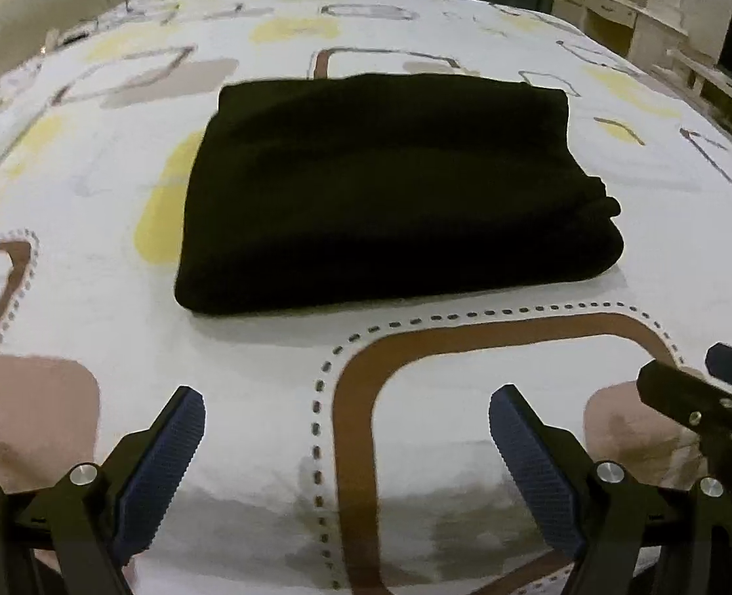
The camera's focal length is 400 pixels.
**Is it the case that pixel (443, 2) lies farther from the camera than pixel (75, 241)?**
Yep

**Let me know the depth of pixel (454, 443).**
18.7 cm

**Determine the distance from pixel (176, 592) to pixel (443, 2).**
164.0 cm

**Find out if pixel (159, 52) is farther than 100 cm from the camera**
Nope

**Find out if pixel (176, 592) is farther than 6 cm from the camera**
Yep

